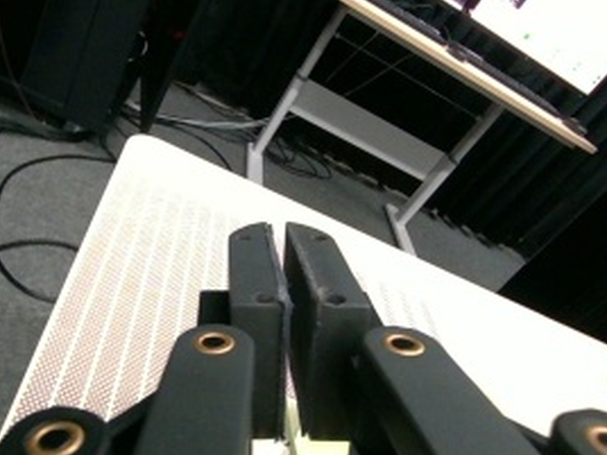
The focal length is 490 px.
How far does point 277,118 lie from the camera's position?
1998 mm

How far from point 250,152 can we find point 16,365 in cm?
135.4

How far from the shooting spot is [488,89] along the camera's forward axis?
5.303 feet

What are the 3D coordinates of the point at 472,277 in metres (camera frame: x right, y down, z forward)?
(0.770, 0.232, 2.414)

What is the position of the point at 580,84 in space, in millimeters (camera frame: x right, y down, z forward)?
(1063, -554, 2074)

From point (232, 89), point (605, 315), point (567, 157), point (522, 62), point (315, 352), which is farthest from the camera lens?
point (567, 157)

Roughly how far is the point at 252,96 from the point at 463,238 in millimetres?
1338

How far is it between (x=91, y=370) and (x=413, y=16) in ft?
6.18

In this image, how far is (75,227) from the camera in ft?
3.97

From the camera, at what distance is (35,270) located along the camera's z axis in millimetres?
1041

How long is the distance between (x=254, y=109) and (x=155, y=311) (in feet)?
7.10

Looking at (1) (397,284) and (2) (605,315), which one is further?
(2) (605,315)

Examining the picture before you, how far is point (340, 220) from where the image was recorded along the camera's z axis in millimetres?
2122

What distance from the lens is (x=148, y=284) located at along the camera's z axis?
0.931 ft

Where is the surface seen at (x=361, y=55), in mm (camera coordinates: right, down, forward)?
(234, -722, 2121)

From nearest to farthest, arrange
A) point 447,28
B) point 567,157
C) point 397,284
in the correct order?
point 397,284 < point 447,28 < point 567,157

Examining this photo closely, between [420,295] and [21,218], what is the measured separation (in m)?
1.04

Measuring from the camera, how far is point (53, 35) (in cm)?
127.0

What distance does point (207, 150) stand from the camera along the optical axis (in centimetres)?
194.6

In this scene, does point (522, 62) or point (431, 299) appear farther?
point (522, 62)

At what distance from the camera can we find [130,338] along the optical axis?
248mm

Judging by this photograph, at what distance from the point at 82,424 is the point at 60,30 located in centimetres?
148.3

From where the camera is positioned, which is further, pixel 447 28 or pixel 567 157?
pixel 567 157
